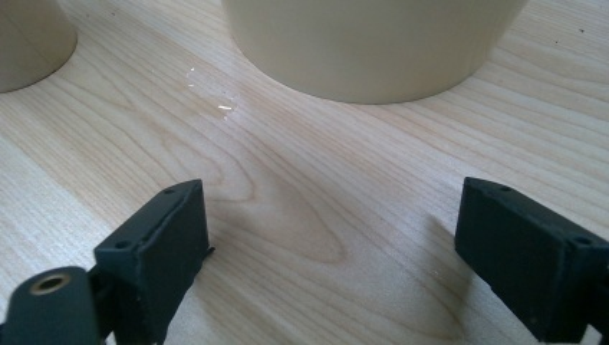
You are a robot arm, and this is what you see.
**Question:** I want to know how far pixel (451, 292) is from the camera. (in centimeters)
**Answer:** 9.3 centimeters

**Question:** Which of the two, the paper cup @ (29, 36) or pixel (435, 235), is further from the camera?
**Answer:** the paper cup @ (29, 36)

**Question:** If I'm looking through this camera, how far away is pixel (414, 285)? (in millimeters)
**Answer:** 94 millimeters

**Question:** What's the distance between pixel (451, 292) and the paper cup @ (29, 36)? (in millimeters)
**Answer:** 180 millimeters

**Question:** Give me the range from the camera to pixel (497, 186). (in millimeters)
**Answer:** 80 millimeters

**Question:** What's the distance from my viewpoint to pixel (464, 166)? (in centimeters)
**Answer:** 11.3 centimeters

